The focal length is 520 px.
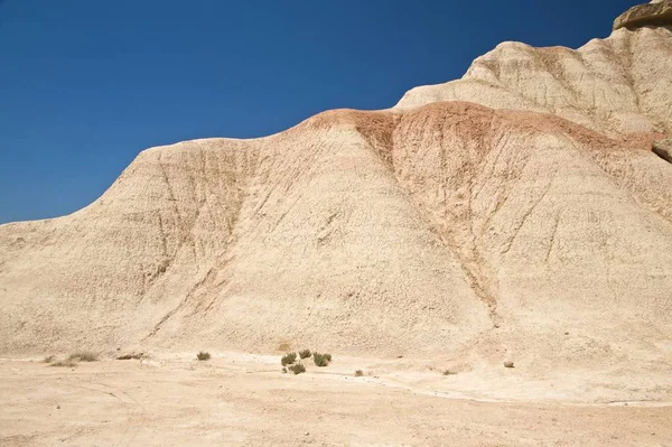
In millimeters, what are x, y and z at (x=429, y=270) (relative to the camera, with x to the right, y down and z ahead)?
(4277, 2151, 23625)

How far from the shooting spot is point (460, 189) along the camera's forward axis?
28.8m

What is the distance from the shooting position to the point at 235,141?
36.1m

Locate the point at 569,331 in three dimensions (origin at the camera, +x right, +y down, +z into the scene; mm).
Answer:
(9019, 4153, 19953)

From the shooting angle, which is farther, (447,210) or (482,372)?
(447,210)

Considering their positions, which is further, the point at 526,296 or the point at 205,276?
the point at 205,276

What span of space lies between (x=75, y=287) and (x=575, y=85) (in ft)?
142

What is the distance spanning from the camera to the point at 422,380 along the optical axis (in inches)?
669

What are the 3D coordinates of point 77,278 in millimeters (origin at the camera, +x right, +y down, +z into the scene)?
(-13344, 2837, 26703)

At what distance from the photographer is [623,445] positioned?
32.9 feet

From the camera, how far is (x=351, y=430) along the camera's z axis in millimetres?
10672

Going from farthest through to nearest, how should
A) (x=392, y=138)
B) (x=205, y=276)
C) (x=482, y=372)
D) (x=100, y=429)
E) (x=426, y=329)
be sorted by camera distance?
1. (x=392, y=138)
2. (x=205, y=276)
3. (x=426, y=329)
4. (x=482, y=372)
5. (x=100, y=429)

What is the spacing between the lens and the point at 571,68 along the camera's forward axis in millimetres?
48062

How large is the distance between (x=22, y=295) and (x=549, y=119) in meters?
31.0

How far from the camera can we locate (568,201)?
25.9 m

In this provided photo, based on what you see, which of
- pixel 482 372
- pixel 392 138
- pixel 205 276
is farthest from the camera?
pixel 392 138

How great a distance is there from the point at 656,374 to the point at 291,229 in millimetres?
17522

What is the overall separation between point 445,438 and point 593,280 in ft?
51.0

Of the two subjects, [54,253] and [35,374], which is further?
[54,253]

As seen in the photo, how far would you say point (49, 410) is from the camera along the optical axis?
12.3m

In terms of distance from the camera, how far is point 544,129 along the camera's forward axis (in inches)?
1185

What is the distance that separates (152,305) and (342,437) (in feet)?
60.5

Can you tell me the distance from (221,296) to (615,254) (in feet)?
61.8
